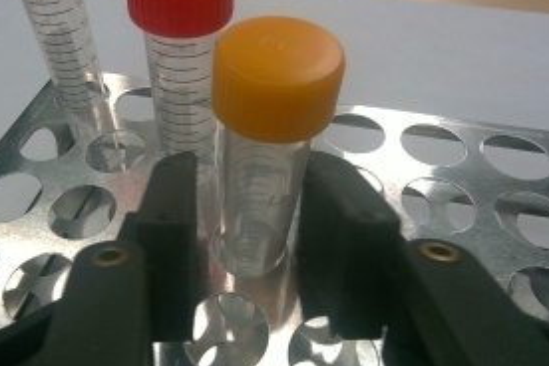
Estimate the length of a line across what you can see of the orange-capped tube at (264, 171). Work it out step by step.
True size ≈ 5.1 cm
Endpoints: (249, 275), (286, 19)
Size in the image = √((286 - 249)² + (275 - 19)²) = 259 px
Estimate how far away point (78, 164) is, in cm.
13.1
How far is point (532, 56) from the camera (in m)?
0.273
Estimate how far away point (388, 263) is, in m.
0.076
